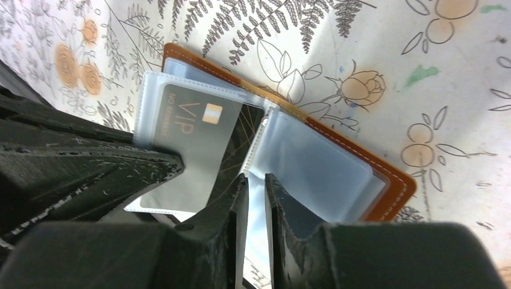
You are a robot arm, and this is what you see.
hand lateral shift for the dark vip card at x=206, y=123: 27 mm to the left.
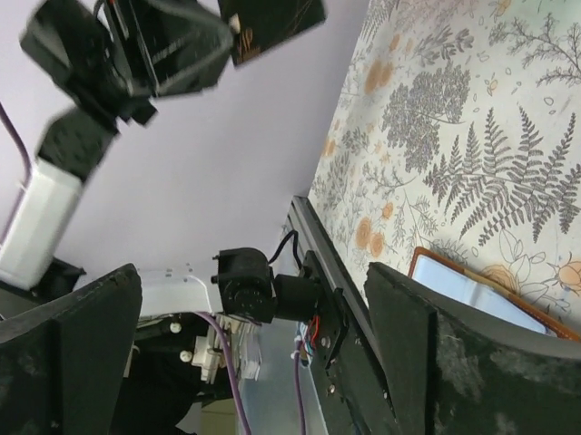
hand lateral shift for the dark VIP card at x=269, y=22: 10 mm to the right.
